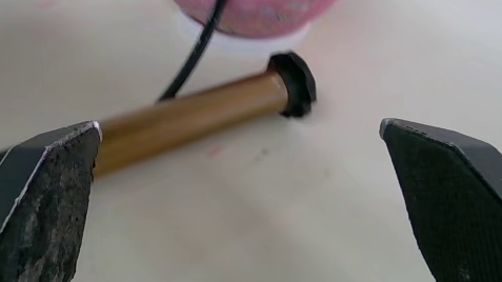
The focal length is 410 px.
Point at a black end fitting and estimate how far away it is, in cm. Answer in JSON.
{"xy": [289, 65], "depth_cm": 26.0}
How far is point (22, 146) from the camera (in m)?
0.075
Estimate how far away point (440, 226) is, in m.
0.078
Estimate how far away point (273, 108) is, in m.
0.255
